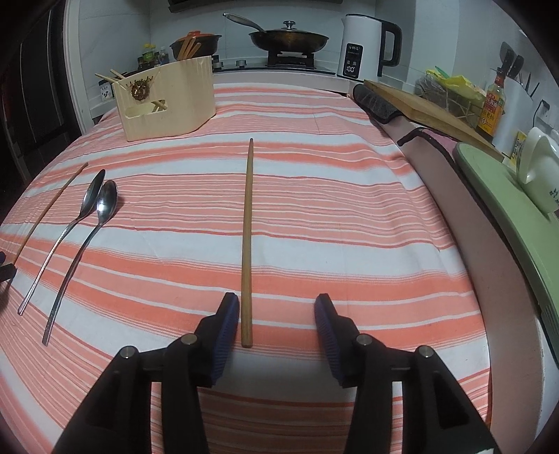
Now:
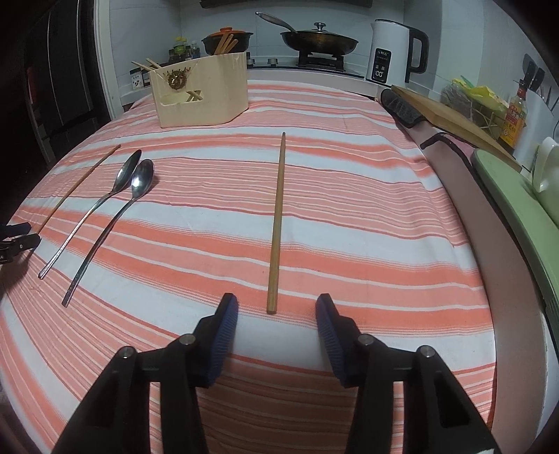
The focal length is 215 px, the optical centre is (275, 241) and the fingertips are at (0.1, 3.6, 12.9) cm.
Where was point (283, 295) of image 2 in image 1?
[259, 326]
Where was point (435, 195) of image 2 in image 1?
[416, 195]
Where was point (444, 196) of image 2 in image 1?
[426, 195]
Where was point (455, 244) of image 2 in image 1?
[440, 248]
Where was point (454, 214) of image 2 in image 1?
[437, 214]
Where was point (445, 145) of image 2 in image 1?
[424, 141]
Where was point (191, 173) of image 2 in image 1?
[156, 192]
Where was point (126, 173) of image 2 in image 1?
[91, 195]
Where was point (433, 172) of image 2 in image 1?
[413, 169]
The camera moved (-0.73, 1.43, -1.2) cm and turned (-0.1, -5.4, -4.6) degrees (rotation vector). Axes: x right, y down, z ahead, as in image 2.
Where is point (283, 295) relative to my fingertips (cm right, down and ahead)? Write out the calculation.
In image 1: (259, 326)
Lens distortion: too large to triangulate
Depth by eye: about 12.7 cm
Right of the camera = (x - centre x) * depth / focal length = (283 - 275) * 12.7 / 215 = 0.5 cm
Down from the camera = (y - centre y) * depth / focal length = (295 - 241) * 12.7 / 215 = 3.2 cm
Offset = (right, down, depth) - fingertips = (0.5, 3.2, 12.7) - (0.1, 3.6, 12.9) = (0.4, -0.4, -0.2) cm
Is that point where the fingertips would close? yes
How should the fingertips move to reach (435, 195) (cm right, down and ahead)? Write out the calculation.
In image 1: (416, 195)
Lens distortion: too large to triangulate
Depth by eye: about 18.1 cm
Right of the camera: about 17.3 cm
Down from the camera: about -4.9 cm
Offset = (right, down, depth) - fingertips = (17.3, -4.9, 18.1) - (0.1, 3.6, 12.9) = (17.2, -8.5, 5.2) cm
Is that point where the fingertips would close? no
